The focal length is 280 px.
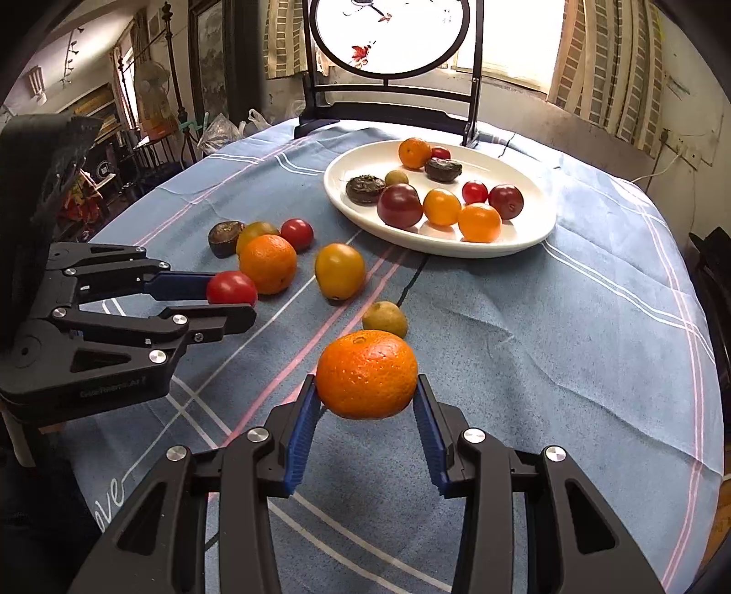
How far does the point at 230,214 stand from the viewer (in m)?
0.295

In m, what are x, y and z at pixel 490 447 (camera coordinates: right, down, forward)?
(0.035, 0.038, 0.067)

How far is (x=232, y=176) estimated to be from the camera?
1.237 feet

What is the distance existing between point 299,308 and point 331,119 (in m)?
0.511

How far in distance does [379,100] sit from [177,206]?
112.4 cm

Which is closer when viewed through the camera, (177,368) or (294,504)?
(294,504)

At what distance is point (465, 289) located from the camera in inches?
7.80

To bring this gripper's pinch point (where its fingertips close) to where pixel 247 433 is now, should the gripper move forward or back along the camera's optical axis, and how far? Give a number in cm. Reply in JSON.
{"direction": "back", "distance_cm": 5.5}

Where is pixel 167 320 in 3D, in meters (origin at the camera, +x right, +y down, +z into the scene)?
(-0.088, 0.004, 0.102)

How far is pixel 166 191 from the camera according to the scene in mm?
368

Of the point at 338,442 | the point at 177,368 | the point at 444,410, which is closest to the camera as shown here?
the point at 444,410

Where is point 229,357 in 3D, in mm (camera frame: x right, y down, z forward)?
(-94, 31, 174)

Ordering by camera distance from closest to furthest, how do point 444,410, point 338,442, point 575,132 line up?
point 444,410, point 338,442, point 575,132

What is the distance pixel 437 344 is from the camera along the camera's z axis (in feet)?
0.592

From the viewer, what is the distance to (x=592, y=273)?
22.3cm

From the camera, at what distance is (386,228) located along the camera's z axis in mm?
205

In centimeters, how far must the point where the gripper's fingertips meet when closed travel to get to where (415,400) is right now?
3.1

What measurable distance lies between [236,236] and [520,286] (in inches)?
10.23

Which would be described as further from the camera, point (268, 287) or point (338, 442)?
point (268, 287)

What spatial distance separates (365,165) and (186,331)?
305 millimetres

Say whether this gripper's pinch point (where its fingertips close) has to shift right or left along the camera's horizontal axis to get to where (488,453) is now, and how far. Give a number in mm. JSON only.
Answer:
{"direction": "right", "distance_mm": 32}

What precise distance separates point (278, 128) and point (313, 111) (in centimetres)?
9.5

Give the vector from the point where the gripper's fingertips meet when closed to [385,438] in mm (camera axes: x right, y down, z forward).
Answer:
(9, 32, 12)

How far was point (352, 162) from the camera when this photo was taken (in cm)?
31.4

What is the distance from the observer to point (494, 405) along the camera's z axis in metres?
0.149

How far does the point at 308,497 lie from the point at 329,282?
0.136 meters

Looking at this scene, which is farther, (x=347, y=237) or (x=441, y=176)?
(x=441, y=176)
